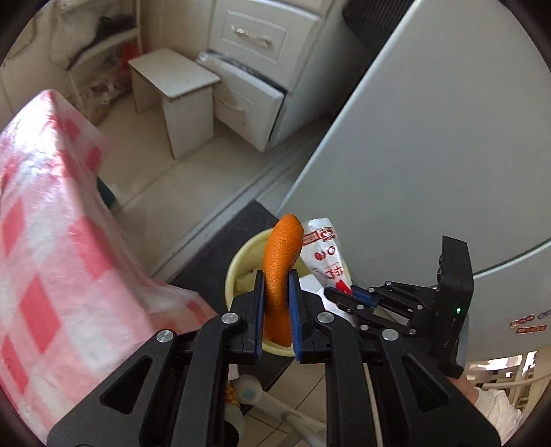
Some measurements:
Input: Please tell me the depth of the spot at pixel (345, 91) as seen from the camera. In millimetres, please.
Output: Roughly 746 millimetres
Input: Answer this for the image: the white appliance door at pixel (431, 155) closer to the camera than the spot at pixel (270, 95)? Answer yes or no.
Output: Yes
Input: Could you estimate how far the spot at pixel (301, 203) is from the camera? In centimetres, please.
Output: Roughly 46 centimetres
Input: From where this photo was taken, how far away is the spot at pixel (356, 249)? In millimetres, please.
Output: Roughly 449 millimetres
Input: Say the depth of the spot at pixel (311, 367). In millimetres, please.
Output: Roughly 483 millimetres
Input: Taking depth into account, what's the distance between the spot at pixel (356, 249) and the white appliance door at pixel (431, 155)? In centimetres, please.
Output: Roughly 28 centimetres
